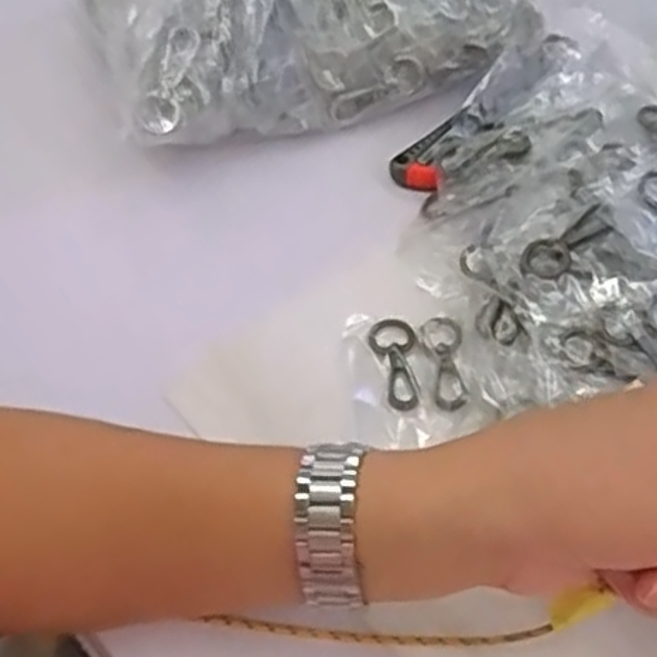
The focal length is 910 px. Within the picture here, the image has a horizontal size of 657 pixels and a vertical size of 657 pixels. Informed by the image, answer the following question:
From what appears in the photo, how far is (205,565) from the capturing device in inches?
13.22

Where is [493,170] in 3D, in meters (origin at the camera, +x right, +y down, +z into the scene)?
(0.088, -0.082, 0.478)

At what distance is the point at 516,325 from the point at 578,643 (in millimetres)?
150

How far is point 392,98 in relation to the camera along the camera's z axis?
20.94 inches

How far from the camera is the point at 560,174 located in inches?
17.89

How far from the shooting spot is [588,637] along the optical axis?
0.372 m

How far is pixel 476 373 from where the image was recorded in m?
0.422

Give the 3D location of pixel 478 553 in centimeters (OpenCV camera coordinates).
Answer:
(5.2, 7.7, 30.2)

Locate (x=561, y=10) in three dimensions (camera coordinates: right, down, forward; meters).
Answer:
(0.138, -0.185, 0.534)

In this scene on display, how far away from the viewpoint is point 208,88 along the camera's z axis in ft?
1.603

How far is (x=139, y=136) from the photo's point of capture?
19.48 inches

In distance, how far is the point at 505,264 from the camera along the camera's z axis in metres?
0.435

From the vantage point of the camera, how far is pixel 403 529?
30.0 centimetres
